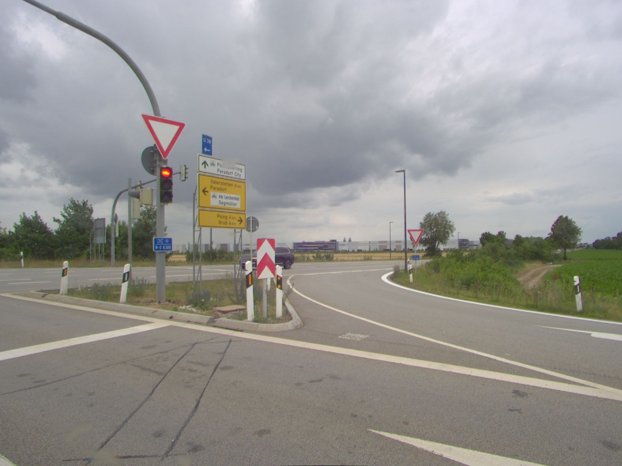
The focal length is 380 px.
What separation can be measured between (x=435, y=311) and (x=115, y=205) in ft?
93.1

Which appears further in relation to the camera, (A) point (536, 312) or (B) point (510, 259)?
(B) point (510, 259)

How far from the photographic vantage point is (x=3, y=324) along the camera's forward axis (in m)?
7.32

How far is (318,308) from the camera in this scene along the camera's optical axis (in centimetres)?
934

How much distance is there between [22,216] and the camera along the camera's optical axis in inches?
1583

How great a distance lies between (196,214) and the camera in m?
12.5

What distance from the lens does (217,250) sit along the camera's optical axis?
45.3 meters

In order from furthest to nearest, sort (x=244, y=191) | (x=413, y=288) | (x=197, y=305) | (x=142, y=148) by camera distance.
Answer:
1. (x=413, y=288)
2. (x=244, y=191)
3. (x=142, y=148)
4. (x=197, y=305)

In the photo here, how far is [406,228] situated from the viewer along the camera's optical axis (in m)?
26.1

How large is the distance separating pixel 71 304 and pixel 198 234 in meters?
3.95

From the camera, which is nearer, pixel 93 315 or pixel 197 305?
pixel 93 315

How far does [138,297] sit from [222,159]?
512cm

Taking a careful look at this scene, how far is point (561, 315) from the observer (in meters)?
9.66

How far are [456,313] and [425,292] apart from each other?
22.9 ft

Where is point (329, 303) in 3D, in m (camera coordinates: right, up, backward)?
(0.51, -1.88, -10.48)

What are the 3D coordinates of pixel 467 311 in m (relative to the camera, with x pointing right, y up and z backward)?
(4.11, -1.98, -9.85)

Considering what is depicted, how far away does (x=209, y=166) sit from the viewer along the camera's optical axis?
12792 millimetres

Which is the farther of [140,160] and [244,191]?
[244,191]

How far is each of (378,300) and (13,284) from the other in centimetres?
1378

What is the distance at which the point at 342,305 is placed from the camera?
33.0 feet

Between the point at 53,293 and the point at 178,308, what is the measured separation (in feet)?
17.9

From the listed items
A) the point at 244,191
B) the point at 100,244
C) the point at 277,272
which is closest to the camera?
the point at 277,272

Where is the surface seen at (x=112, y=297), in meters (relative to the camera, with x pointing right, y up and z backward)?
(-5.39, -1.69, -10.51)
